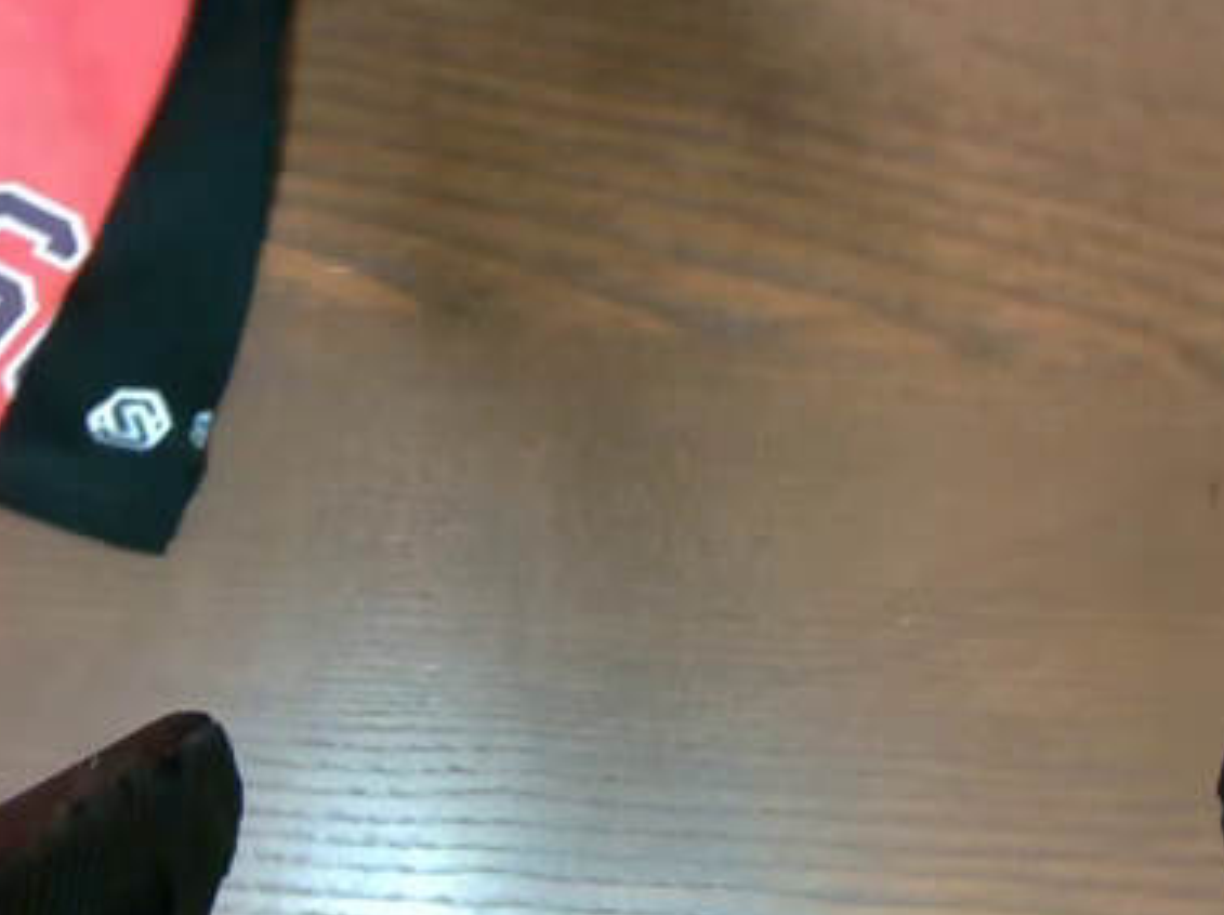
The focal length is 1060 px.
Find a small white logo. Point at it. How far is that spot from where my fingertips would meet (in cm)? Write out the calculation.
Where the fingertips would meet: at (725, 767), depth: about 9.5 cm
Small white logo: at (131, 420), depth: about 27.1 cm
Ahead = object depth - fingertip depth = 27.1 - 9.5 = 17.6 cm
Right of the fingertips: about -15.5 cm
Down from the fingertips: about -2.7 cm
Distance = sqrt(ahead^2 + right^2 + down^2) = sqrt(17.6^2 + (-15.5)^2 + (-2.7)^2) = 23.6 cm
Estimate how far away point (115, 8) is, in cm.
27.3
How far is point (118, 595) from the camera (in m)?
0.28
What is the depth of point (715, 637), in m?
0.31
